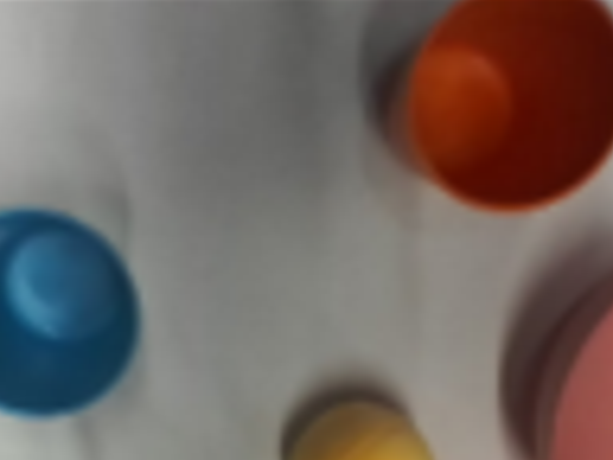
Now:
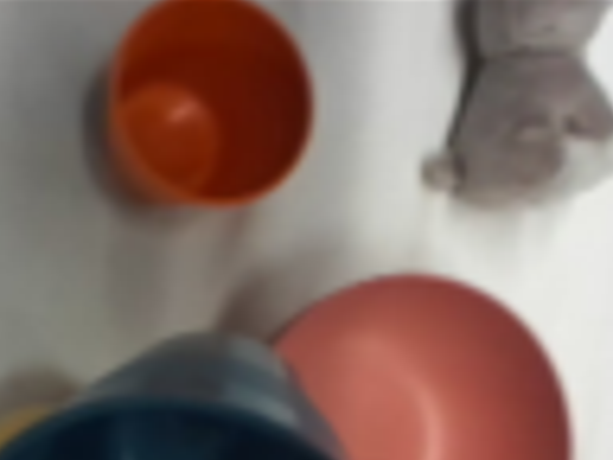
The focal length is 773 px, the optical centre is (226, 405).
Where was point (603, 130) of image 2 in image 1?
out of view
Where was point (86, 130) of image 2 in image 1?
[365, 123]
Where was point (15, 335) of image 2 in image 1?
[321, 338]
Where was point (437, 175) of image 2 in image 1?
out of view
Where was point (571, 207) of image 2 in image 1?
out of view
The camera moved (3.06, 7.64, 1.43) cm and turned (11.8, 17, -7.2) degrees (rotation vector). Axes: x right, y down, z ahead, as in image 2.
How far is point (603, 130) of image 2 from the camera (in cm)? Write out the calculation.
Match in image 1: out of view, so can't triangulate
Depth ≈ 35.9 cm
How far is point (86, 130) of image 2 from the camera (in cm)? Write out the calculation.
Match in image 1: (365, 123)
Lens distortion: small
Corrected for the turn = (365, 123) rotated by (-11.8, -17, 7.2) degrees = (155, 300)
Shift in y = 300 − 130 = 170 px
Pixels from centre = 300 − 405 = -105 px
Depth = (focal length × move down − pixels from centre × move ahead) ÷ shift = (773 × 7.64 − (-105) × 1.43) ÷ 170 = (5905.72 − (-150.15)) ÷ 170 = 6055.87 ÷ 170 = 35.6 cm
